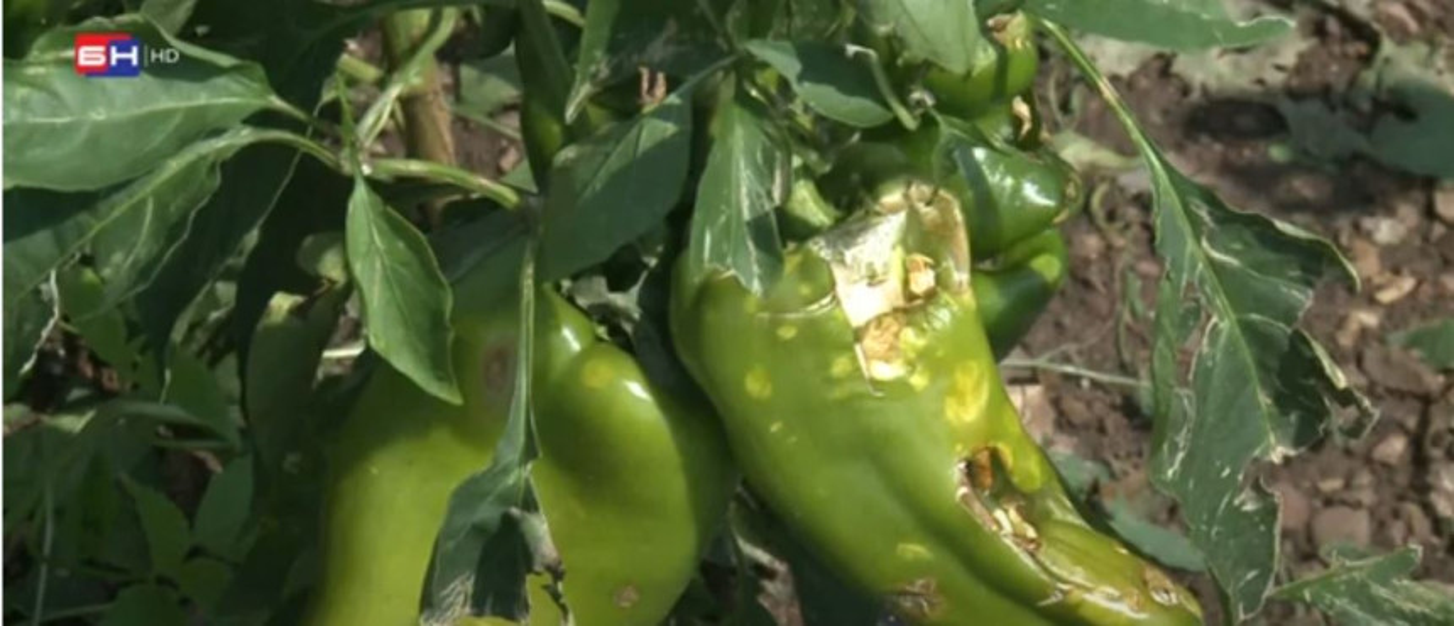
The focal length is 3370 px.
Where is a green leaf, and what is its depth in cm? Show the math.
Location: (401, 293)
Edge pixels: (357, 178), (450, 403)
Apparent size = sqrt((450 - 357)^2 + (403 - 178)^2) = 243 px
Real size: about 5.5 cm
Depth = focal length * real size / apparent size = 3370 * 5.5 / 243 = 76.3 cm
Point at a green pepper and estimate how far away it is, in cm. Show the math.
Location: (969, 175)
Edge pixels: (841, 154), (1081, 202)
Apparent size = sqrt((1081 - 841)^2 + (202 - 154)^2) = 245 px
Real size: about 5.9 cm
Depth = focal length * real size / apparent size = 3370 * 5.9 / 245 = 81.2 cm
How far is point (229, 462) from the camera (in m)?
1.021
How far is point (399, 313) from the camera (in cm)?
75.5
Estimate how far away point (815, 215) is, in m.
0.788
